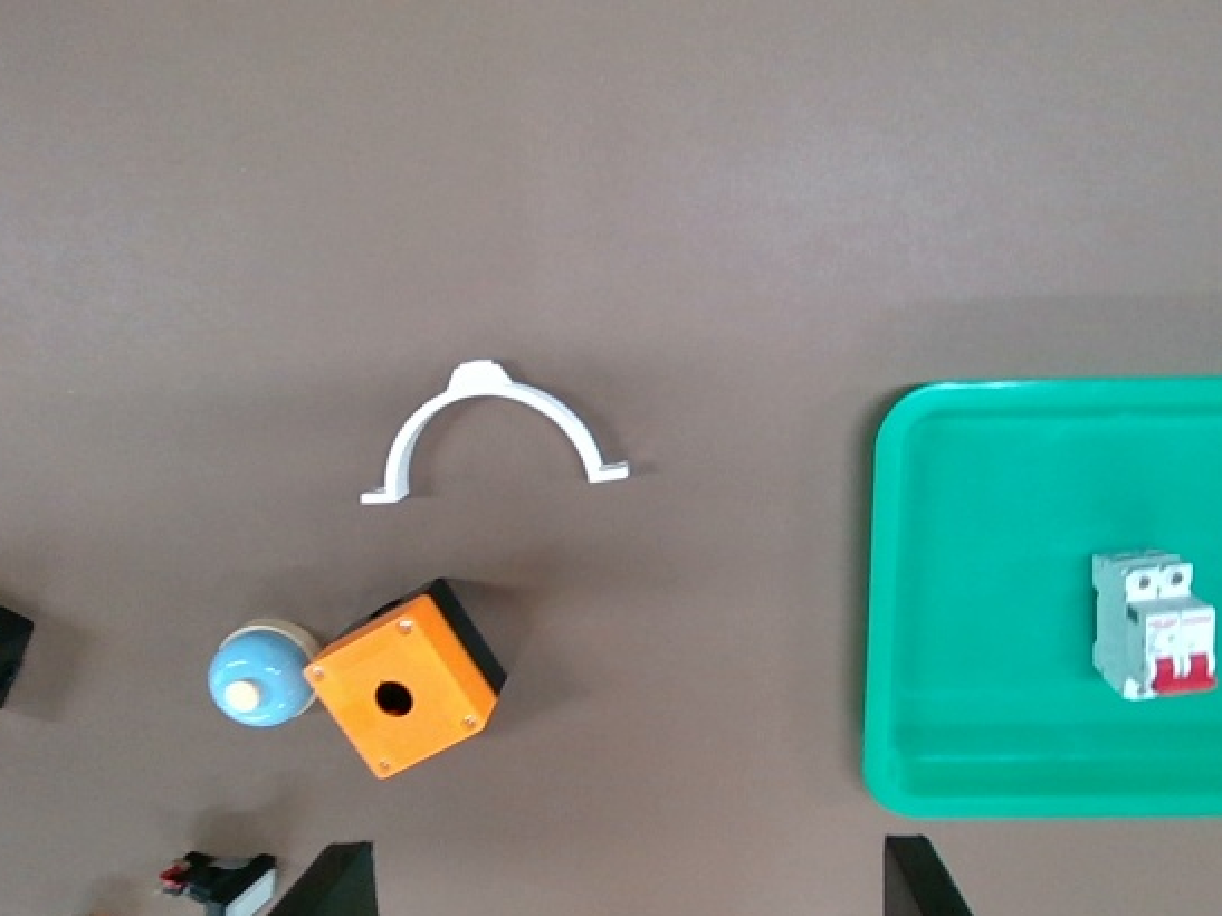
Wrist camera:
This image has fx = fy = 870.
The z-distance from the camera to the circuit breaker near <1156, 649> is 448 millimetres.
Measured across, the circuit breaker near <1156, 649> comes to 61 millimetres.
